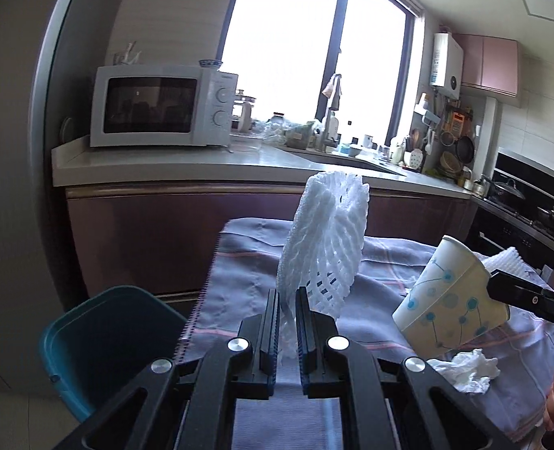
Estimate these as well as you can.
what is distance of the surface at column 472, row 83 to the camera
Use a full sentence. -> The surface at column 472, row 83 sits 1404 mm from the camera.
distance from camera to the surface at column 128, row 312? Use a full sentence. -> The surface at column 128, row 312 sits 349 mm from the camera.
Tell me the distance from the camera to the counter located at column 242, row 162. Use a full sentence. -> The depth of the counter located at column 242, row 162 is 650 mm.
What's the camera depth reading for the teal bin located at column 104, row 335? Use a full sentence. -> The camera sees the teal bin located at column 104, row 335 at a depth of 320 mm.
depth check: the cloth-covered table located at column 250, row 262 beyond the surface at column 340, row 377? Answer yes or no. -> yes
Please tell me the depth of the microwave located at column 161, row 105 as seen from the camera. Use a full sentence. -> The depth of the microwave located at column 161, row 105 is 640 mm.
